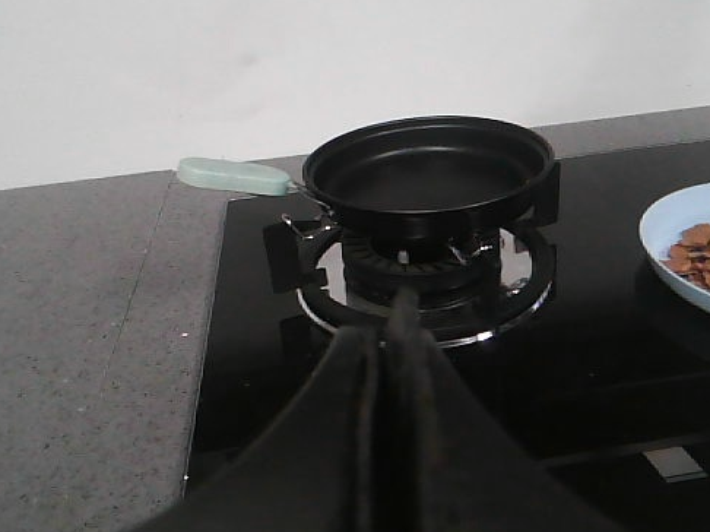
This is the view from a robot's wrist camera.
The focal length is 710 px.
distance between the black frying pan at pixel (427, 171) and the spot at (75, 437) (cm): 28.5
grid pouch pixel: Can't see any grid pouch
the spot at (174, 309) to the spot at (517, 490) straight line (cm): 46.2
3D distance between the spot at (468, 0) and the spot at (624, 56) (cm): 18.1
